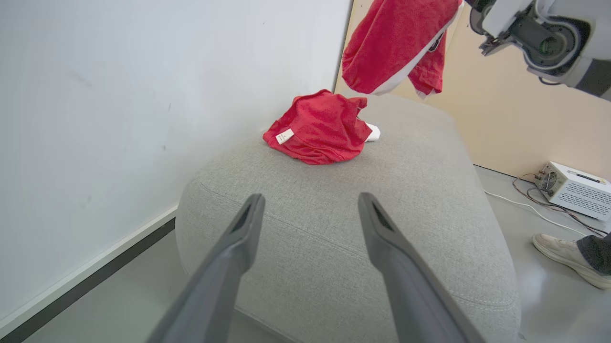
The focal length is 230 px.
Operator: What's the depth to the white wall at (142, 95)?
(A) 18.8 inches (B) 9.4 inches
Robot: (A)
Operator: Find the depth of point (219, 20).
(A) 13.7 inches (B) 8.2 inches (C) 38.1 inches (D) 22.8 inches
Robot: (D)
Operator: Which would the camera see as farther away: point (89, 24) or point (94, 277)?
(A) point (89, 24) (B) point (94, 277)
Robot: (B)
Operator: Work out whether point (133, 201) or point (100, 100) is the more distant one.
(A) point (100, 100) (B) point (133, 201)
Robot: (B)
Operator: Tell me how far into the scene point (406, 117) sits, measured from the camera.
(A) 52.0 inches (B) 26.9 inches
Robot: (B)
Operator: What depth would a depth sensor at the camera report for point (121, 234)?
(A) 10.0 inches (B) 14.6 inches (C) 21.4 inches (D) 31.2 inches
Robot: (C)
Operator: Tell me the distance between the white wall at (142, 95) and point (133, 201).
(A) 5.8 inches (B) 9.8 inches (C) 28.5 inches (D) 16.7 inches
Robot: (B)
